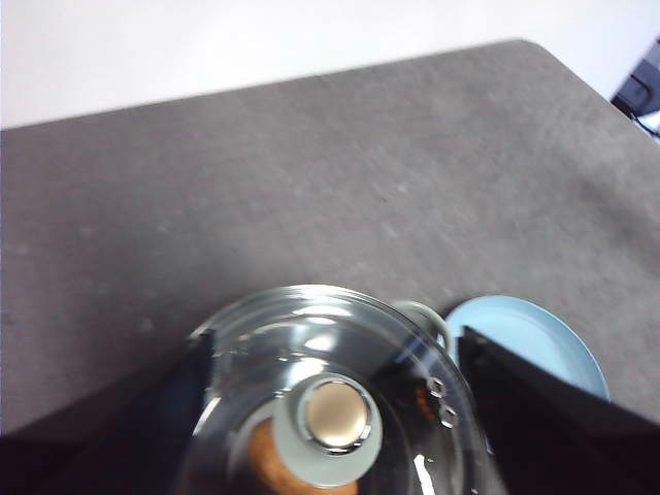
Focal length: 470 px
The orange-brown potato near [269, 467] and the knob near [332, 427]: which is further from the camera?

the orange-brown potato

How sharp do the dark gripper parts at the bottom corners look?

They look blurry and out of focus.

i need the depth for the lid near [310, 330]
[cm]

40.5 cm

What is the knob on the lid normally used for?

It is used to hold and lift the lid.

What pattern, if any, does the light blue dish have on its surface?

None, it is plain

